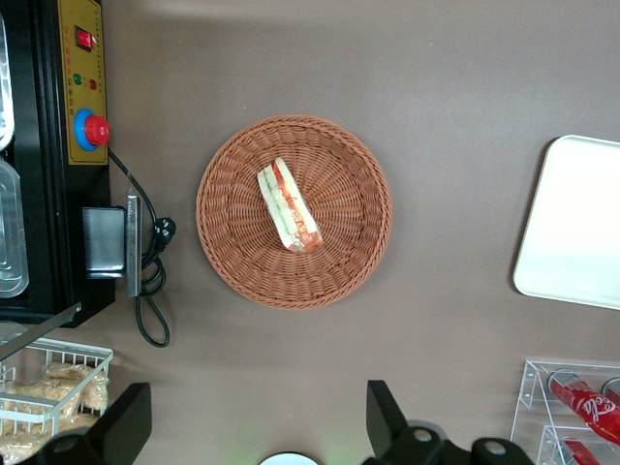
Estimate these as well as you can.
the basket at (232,236) breadth - 0.291m
